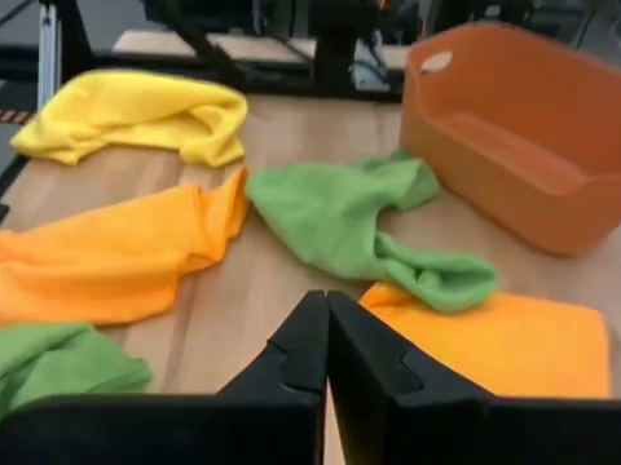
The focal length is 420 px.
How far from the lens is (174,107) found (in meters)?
0.502

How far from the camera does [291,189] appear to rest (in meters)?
0.416

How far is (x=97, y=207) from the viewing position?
0.429 meters

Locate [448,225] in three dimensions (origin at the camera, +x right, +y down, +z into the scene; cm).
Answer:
(14.4, -0.7, 45.0)

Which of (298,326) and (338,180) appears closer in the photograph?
(298,326)

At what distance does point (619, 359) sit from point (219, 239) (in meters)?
0.357

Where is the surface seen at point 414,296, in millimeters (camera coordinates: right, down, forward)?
(86, 53, 355)

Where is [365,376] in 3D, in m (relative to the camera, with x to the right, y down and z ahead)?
(0.009, 0.024, 0.072)

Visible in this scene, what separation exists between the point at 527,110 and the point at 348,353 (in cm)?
54.2

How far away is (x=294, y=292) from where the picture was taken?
1.239 feet

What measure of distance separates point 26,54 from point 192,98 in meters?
0.311

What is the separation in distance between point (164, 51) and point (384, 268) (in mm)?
513

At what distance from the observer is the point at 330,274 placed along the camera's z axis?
39.4 centimetres

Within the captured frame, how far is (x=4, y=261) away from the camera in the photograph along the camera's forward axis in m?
0.335

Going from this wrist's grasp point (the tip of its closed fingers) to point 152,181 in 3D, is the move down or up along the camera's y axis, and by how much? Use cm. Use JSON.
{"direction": "up", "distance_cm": 7.6}

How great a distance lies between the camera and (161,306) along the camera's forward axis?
0.346 meters

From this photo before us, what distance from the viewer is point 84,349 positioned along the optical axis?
0.267 meters

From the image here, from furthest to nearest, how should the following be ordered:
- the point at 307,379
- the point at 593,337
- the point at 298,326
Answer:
the point at 593,337, the point at 298,326, the point at 307,379

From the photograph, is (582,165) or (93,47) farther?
(93,47)

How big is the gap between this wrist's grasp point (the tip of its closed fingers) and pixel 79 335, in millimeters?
235

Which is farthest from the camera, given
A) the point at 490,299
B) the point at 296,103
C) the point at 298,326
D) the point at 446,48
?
the point at 296,103

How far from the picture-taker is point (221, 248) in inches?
15.32

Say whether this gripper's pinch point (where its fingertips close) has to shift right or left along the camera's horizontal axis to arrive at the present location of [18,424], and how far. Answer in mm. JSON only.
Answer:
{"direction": "left", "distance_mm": 30}

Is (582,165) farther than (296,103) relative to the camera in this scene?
No

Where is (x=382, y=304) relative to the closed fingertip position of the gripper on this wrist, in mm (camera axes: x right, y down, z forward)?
(55, 41, 247)

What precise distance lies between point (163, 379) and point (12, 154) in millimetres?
367

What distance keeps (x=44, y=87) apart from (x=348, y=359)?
0.587 meters
